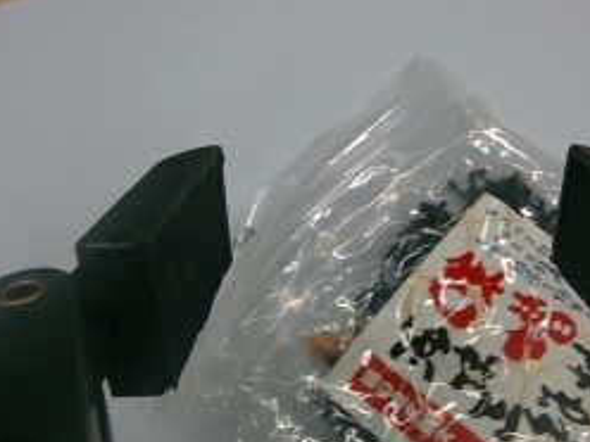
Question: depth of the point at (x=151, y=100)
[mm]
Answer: 257 mm

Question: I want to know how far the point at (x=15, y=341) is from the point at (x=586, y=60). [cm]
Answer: 28.5 cm

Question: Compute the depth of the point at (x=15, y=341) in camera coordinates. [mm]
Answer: 68 mm

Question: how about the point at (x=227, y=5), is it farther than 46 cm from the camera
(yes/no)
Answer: No

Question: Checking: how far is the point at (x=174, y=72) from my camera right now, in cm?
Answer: 26.5 cm

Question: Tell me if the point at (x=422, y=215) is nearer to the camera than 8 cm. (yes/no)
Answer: No

